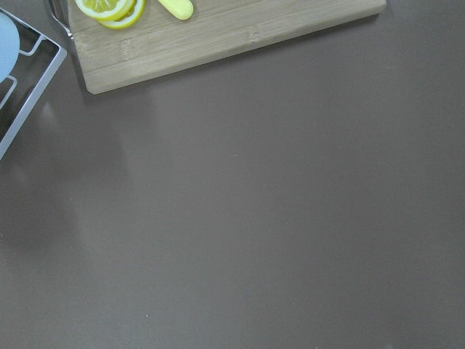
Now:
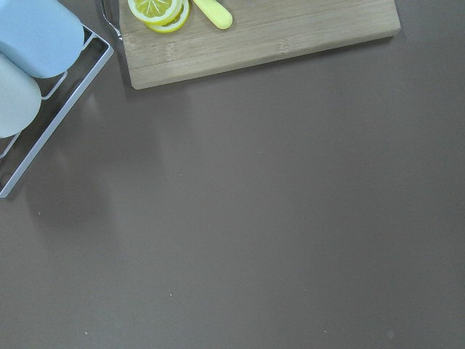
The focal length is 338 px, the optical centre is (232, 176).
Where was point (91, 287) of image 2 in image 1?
[61, 311]
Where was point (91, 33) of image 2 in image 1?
[40, 34]
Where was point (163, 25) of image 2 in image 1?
[116, 19]
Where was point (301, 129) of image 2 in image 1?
[278, 126]
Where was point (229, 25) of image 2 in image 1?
[190, 15]
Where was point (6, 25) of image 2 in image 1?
out of view
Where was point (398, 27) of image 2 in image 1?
[383, 3]
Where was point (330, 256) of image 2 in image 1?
[317, 265]
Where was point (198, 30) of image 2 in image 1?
[156, 22]
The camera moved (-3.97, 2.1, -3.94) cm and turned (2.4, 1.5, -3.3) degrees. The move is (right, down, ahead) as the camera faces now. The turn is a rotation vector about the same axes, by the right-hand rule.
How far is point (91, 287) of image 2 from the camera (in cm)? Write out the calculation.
In image 1: (61, 311)
Lens distortion: small
Without the rotation = (61, 311) rotated by (-2.4, -1.5, 3.3) degrees = (38, 319)
Parallax in x = 38 - 91 = -53 px
Pixels from centre = 38 - 232 = -194 px
Depth = (focal length * move right - pixels from centre * move ahead) / parallax = (338 * (-3.97) - (-194) * (-3.94)) / (-53) = (-1341.86 - 764.36) / (-53) = -2106.22 / (-53) = 39.7 cm
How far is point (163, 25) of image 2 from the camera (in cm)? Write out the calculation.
In image 1: (116, 19)
Lens distortion: small
Without the rotation = (116, 19) rotated by (-2.4, -1.5, 3.3) degrees = (117, 28)
Parallax in x = 117 - 163 = -46 px
Pixels from centre = 117 - 232 = -115 px
Depth = (focal length * move right - pixels from centre * move ahead) / parallax = (338 * (-3.97) - (-115) * (-3.94)) / (-46) = (-1341.86 - 453.1) / (-46) = -1794.96 / (-46) = 39.0 cm
